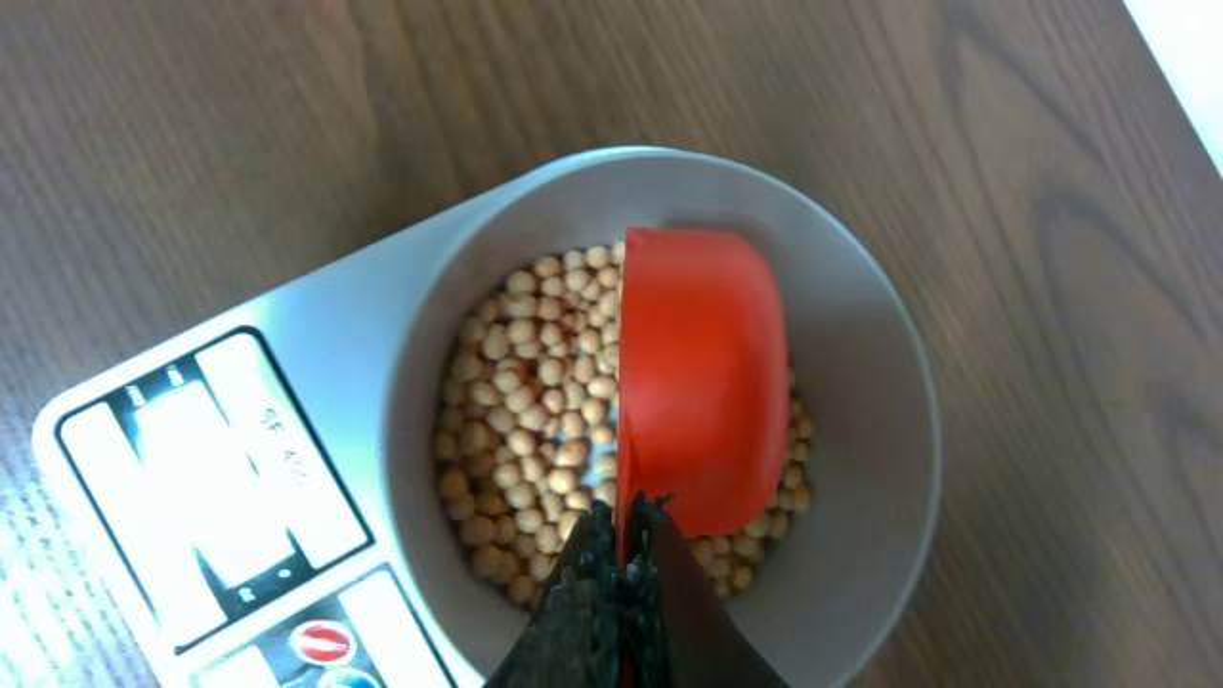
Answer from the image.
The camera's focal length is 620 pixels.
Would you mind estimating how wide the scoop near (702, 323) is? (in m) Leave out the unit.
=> 0.030
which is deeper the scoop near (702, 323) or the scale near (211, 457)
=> scale
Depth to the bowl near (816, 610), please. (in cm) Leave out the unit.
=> 14.2
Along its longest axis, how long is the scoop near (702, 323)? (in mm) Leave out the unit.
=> 55
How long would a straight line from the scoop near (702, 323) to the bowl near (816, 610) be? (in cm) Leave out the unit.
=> 8.1
